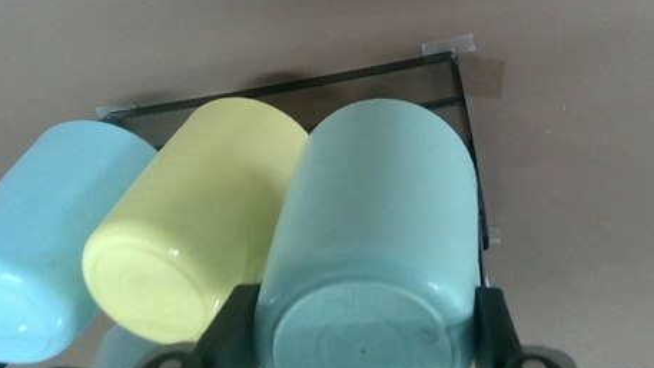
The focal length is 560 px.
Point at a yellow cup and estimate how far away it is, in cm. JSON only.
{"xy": [198, 218], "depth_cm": 19.1}
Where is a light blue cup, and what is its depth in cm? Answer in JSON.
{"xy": [32, 239], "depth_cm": 20.1}
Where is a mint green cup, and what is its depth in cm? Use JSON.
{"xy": [368, 259], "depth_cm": 13.2}
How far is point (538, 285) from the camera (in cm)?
38.2
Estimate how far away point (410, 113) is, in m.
0.200
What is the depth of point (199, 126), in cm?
23.2
